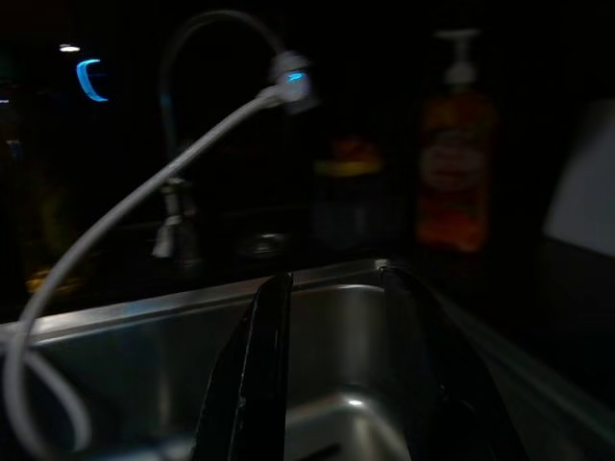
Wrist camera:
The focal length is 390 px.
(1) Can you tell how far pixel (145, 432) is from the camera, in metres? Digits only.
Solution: 0.468
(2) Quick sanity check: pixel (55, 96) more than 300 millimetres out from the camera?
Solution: yes
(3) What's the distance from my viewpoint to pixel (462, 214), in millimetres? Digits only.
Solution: 487
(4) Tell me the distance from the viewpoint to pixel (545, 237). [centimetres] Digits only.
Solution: 53.9
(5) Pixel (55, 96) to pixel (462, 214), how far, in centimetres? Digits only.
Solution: 50.8
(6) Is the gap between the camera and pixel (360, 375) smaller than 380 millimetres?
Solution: no
